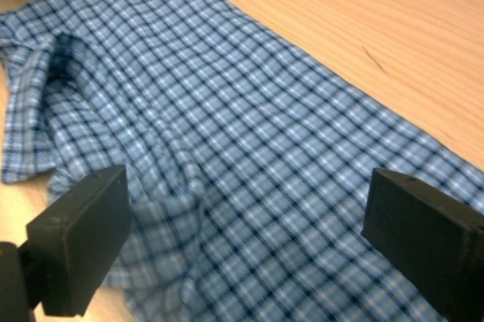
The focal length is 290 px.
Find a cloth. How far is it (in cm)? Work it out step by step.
Location: (250, 154)
Edges: (3, 160), (463, 160)
Size in the image = 463 - 3 = 460 px
True size ≈ 22.5 cm
Distance = focal length × true size / size in the image = 290 × 22.5 / 460 = 14.2 cm
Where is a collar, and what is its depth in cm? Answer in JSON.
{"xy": [36, 101], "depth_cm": 14.0}
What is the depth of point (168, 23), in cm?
19.6
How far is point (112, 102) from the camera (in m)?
0.157
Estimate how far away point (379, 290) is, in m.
0.113
